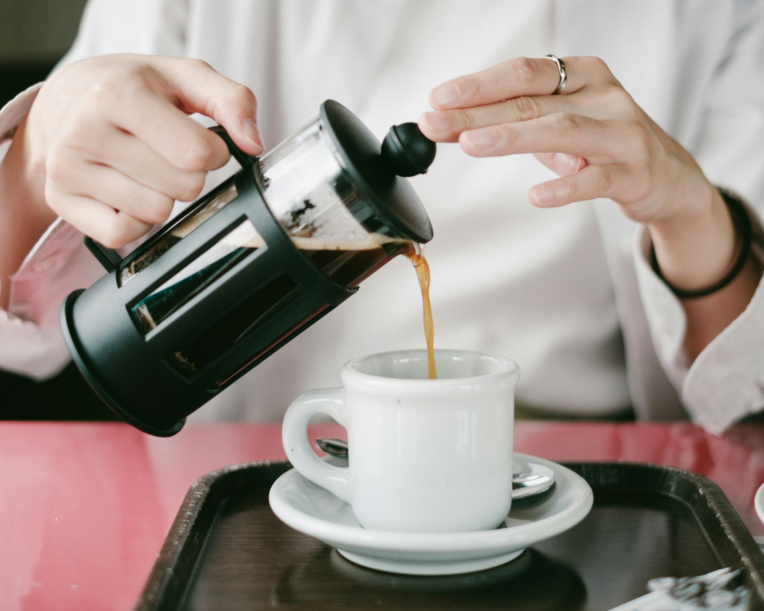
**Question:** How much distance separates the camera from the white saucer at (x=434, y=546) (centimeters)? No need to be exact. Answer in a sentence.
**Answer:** Its depth is about 40 centimeters.

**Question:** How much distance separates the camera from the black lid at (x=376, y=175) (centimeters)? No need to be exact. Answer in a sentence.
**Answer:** Its depth is about 42 centimeters.

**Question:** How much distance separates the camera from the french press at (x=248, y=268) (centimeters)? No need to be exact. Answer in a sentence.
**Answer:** Its depth is about 43 centimeters.

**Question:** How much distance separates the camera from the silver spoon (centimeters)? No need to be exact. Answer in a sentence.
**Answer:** Its depth is about 49 centimeters.

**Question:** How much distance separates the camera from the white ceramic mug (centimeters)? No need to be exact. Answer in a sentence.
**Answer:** Its depth is about 42 centimeters.

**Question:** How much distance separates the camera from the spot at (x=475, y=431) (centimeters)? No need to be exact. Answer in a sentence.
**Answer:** Its depth is about 43 centimeters.

